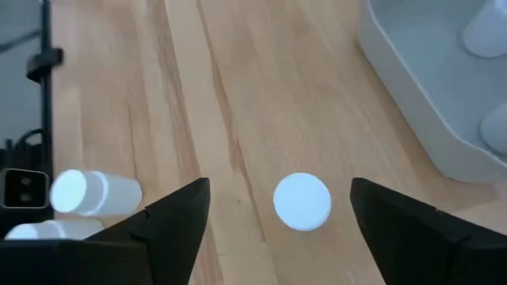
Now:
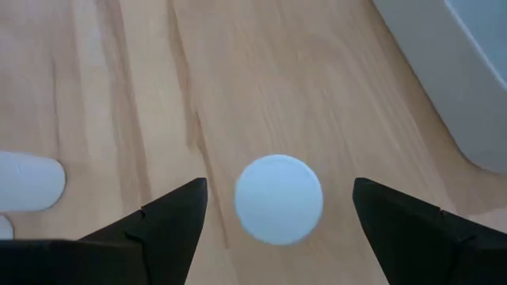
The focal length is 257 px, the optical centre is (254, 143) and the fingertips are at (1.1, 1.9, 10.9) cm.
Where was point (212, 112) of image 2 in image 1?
[249, 142]
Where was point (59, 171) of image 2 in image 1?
[137, 187]
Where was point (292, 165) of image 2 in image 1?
[311, 180]
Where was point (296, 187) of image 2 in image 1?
[313, 194]
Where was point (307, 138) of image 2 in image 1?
[321, 160]
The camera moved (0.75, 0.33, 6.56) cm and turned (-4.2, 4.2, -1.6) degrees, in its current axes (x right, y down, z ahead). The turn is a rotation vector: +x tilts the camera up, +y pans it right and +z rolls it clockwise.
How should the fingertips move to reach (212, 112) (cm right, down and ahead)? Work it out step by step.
Match in image 1: (249, 142)
Lens distortion: small
Corrected for the turn = (249, 142) rotated by (4.2, -4.2, 1.6) degrees = (230, 123)
Shift in x = 230 - 212 = 18 px
Pixels from centre = 230 - 254 = -24 px
Depth = (focal length × move right - pixels from centre × move ahead) / shift = (257 × 0.75 - (-24) × 6.56) / 18 = (192.75 - (-157.44)) / 18 = 350.19 / 18 = 19.5 cm
Right of the camera = (x - centre x) × depth / focal length = (212 - 254) × 19.5 / 257 = -3.2 cm
Down from the camera = (y - centre y) × depth / focal length = (112 - 143) × 19.5 / 257 = -2.4 cm
From the fingertips = (right, down, depth) - fingertips = (-3.2, -2.4, 19.5) - (1.1, 1.9, 10.9) = (-4.3, -4.3, 8.6) cm
Is that point where the fingertips would close? no
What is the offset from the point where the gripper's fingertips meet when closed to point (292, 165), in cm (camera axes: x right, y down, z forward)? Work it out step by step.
Match in image 1: (311, 180)
Lens distortion: small
Corrected for the turn = (311, 180) rotated by (4.2, -4.2, 1.6) degrees = (290, 162)
Shift in y = 162 - 165 = -3 px, too small to triangulate
Depth by eye ≈ 10.0 cm
Right of the camera = (x - centre x) × depth / focal length = (292 - 254) × 10.0 / 257 = 1.5 cm
Down from the camera = (y - centre y) × depth / focal length = (165 - 143) × 10.0 / 257 = 0.9 cm
From the fingertips = (right, down, depth) - fingertips = (1.5, 0.9, 10.0) - (1.1, 1.9, 10.9) = (0.4, -1.0, -0.9) cm
Is that point where the fingertips would close? maybe
